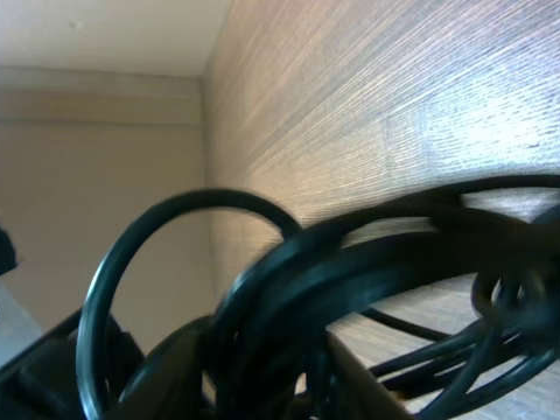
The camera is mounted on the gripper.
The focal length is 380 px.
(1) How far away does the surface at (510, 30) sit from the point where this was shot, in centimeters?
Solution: Roughly 18.7 cm
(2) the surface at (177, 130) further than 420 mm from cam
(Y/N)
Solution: Y
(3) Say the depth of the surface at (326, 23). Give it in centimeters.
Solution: Roughly 34.2 cm
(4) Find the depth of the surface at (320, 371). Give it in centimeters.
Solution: Roughly 8.3 cm
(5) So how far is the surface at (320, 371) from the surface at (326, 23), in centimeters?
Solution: Roughly 33.1 cm
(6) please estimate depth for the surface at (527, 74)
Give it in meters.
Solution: Roughly 0.180 m
